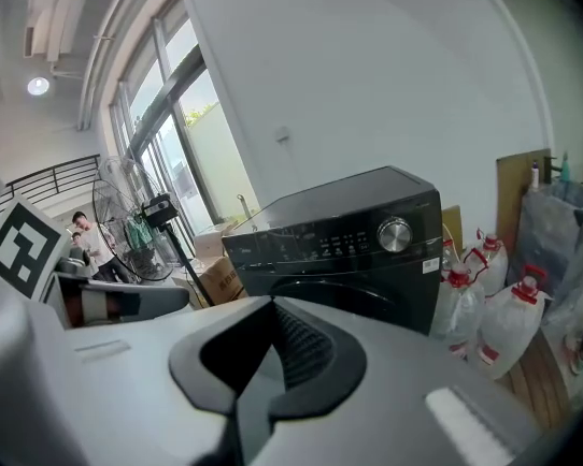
Question: How far is the spot at pixel [155, 163] located from the spot at pixel [212, 135], in feet? Roughly is fine. Return JSON.
Answer: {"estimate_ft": 5}

Question: How much more remote from the camera is the spot at pixel [155, 163] than the spot at pixel [231, 243], in feet? Roughly is fine. Return JSON.
Answer: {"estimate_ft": 5}

Question: Need depth of the spot at pixel [251, 147] from the camera. (Unit: feet) Roughly is fine. Return JSON.
Answer: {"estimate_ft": 3}

Question: depth from camera for the spot at pixel [212, 135]
(Unit: feet) Roughly is fine. Return JSON.
Answer: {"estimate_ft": 5}

Question: What's the depth of the spot at pixel [223, 206] in this frame, in feet? Roughly is fine. Return JSON.
Answer: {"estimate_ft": 6}

Question: Would you say the spot at pixel [144, 132] is behind the spot at pixel [309, 90], depth-wise, from the camera's view? Return JSON.
Answer: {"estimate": true}

Question: how far is the spot at pixel [251, 147] from the spot at pixel [144, 132] in real life
(Unit: feet) Roughly is fine. Return JSON.
Answer: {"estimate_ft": 7}

Question: What is the distance between the spot at pixel [231, 243] and the spot at pixel [223, 206], measured point to point, in feet? Roughly is fine. Return JSON.
Answer: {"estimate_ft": 5}

